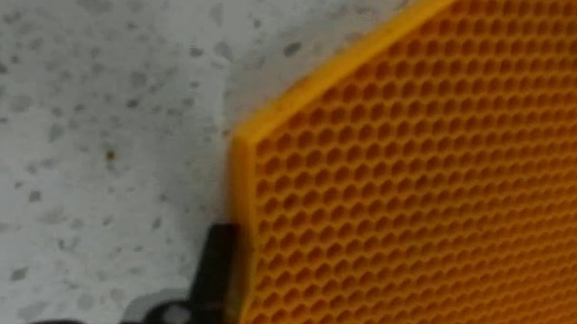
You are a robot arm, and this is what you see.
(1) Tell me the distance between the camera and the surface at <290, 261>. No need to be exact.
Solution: Its depth is about 17 centimetres.
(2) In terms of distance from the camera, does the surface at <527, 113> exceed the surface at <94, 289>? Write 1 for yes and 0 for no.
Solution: 1
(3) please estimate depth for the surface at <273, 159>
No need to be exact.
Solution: 15 centimetres from the camera.
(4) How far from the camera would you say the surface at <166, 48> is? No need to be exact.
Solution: Depth: 14 centimetres.
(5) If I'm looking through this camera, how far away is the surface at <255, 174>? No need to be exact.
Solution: The surface at <255, 174> sits about 15 centimetres away.
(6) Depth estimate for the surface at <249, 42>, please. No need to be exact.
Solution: I'd estimate 15 centimetres.
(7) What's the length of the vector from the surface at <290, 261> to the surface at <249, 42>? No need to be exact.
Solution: It comes to 6 centimetres.
